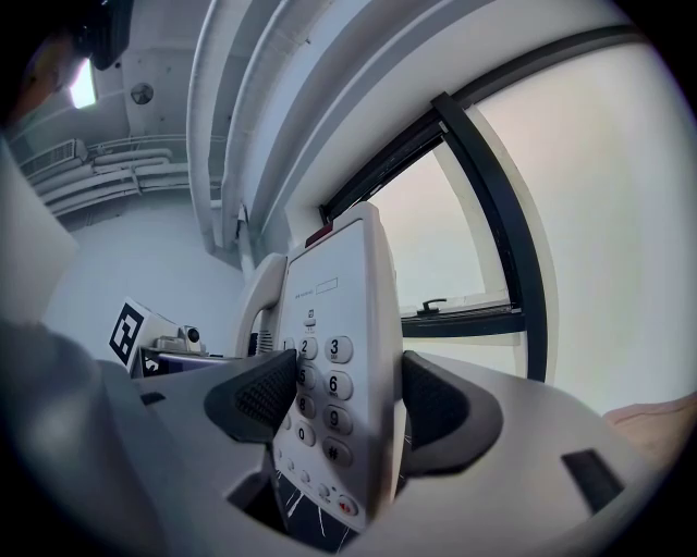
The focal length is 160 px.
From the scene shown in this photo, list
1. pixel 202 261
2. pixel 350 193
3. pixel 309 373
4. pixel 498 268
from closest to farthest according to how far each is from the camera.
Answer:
1. pixel 309 373
2. pixel 498 268
3. pixel 350 193
4. pixel 202 261

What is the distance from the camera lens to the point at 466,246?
587 millimetres

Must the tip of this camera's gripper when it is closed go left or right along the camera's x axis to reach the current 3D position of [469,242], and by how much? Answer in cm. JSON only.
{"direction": "right", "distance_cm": 49.5}

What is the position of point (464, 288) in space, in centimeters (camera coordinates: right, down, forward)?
(50.1, 6.1, 62.9)

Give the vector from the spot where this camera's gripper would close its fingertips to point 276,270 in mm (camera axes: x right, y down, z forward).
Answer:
(-54, -57, 23)

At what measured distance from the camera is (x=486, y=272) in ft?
1.793

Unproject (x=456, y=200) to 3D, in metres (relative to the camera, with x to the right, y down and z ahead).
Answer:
(0.438, -0.302, 0.566)

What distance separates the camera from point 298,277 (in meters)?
0.119

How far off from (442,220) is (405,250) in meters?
0.235

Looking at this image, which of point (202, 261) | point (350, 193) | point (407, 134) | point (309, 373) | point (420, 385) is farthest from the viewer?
point (202, 261)

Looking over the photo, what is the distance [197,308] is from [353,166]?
1861 mm

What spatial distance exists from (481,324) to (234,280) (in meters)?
2.038

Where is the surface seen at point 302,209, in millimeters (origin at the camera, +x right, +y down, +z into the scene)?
(-304, -425, 1004)

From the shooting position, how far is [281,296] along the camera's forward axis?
128mm

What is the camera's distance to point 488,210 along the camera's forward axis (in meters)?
0.449

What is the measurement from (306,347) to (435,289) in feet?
2.539

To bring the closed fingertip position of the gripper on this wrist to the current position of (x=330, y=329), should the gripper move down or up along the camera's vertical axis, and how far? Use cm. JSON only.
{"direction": "up", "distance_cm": 2.2}

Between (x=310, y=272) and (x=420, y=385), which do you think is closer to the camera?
(x=420, y=385)

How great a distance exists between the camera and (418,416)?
65 millimetres

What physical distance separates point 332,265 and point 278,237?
1.184m

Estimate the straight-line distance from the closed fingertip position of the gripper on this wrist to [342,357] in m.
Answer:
0.028

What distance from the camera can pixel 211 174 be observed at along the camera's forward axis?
1.254m

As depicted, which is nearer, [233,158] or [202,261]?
[233,158]

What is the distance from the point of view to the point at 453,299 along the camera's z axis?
674 mm

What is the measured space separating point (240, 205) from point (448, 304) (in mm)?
1387

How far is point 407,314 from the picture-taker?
0.857 m

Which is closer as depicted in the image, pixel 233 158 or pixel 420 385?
pixel 420 385
